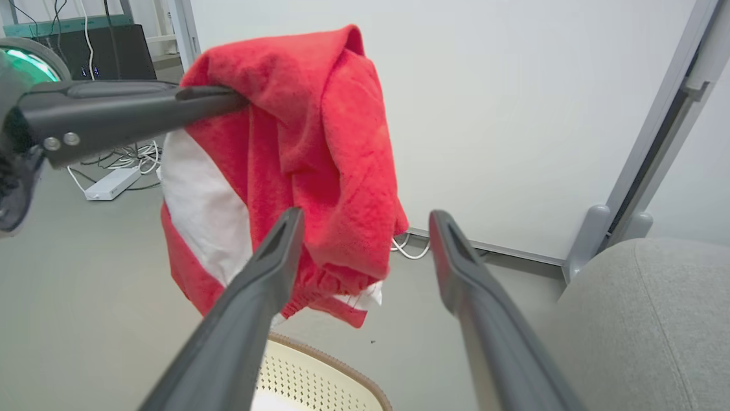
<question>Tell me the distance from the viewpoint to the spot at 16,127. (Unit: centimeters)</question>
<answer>9.8 centimeters.</answer>
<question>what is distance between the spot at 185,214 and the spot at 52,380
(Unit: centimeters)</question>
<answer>71.9 centimeters.</answer>
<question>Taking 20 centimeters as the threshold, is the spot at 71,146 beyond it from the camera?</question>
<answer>No.</answer>
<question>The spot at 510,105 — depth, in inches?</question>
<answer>23.5 inches.</answer>
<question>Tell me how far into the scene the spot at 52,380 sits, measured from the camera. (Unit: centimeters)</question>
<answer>56.1 centimeters.</answer>
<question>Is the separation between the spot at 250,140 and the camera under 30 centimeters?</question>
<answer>Yes.</answer>
